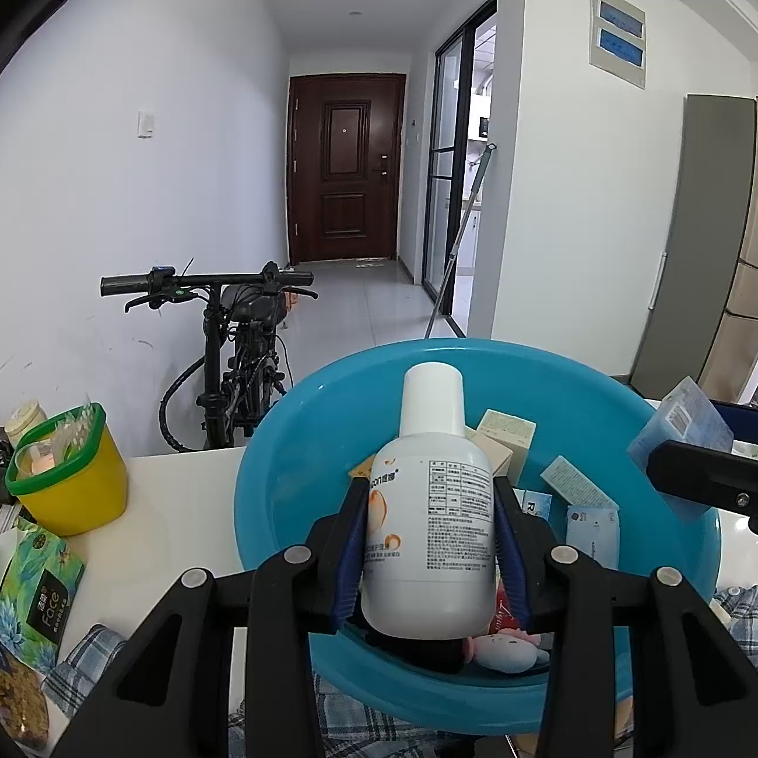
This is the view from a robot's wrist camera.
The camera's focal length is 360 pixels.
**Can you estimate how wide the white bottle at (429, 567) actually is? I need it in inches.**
I'd estimate 1.4 in.

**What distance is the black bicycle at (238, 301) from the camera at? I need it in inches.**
It's about 24.8 in away.

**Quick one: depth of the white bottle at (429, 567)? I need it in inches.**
The white bottle at (429, 567) sits about 3.3 in away.

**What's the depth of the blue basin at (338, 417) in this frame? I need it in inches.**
Depth: 12.1 in.

